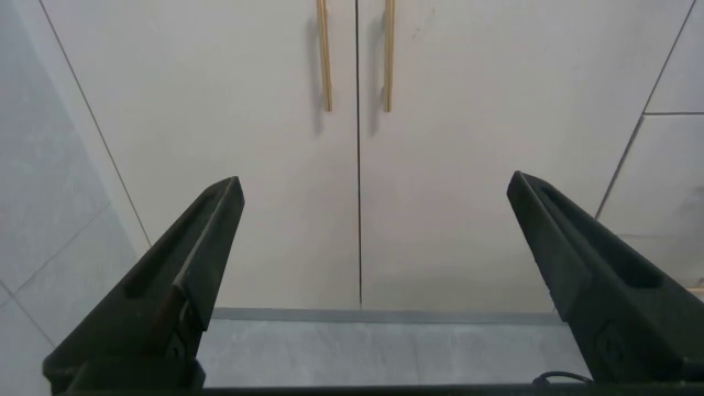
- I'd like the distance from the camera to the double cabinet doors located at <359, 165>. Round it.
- Approx. 21 in.
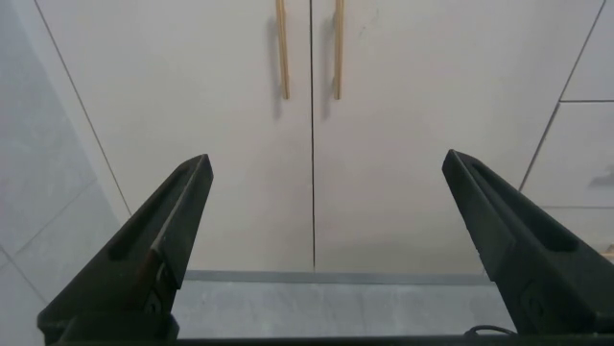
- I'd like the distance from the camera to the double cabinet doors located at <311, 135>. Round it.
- Approx. 21 in.
